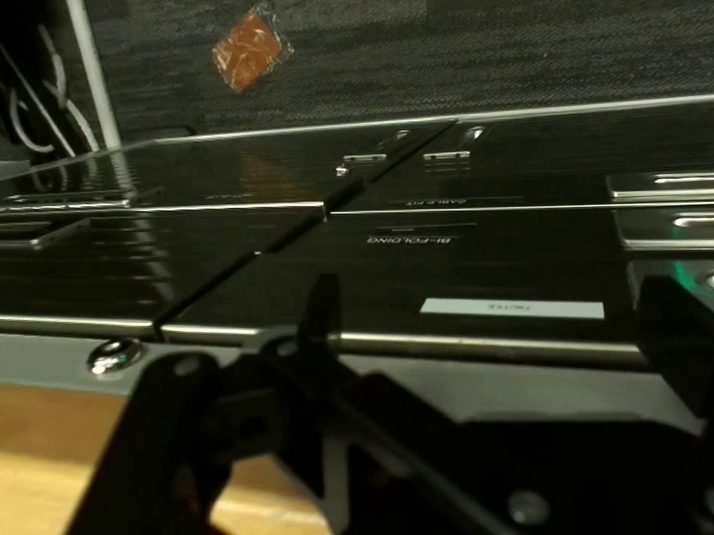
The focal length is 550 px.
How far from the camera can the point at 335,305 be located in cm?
13.9

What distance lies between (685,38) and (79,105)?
1216mm

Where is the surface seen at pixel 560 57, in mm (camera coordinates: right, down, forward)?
(345, -356, 906)

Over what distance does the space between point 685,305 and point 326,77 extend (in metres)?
1.004

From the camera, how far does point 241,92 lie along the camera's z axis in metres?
1.125

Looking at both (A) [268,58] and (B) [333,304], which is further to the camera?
(A) [268,58]

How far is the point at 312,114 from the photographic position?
3.572 ft

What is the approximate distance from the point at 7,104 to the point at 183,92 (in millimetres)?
473

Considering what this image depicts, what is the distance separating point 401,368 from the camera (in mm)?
186

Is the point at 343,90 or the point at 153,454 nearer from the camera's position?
the point at 153,454

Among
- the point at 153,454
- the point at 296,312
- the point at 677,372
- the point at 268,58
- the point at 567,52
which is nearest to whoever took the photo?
the point at 153,454

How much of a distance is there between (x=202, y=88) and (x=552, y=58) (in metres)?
0.693

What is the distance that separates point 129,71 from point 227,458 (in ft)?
4.146

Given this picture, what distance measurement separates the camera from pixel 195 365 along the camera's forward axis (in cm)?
10.6

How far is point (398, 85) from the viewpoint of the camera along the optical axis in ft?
3.321

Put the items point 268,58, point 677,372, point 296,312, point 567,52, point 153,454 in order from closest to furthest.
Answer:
point 153,454, point 677,372, point 296,312, point 567,52, point 268,58

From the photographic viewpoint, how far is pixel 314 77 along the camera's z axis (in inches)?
41.77

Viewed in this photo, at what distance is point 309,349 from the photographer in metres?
0.114

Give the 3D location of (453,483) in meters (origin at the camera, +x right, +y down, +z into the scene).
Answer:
(0.013, 0.028, 0.070)

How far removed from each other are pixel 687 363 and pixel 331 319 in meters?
0.088

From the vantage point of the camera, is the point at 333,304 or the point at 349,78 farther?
the point at 349,78

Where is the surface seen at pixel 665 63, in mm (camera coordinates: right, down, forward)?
(501, -332, 859)

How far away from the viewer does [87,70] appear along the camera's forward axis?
122.7 cm
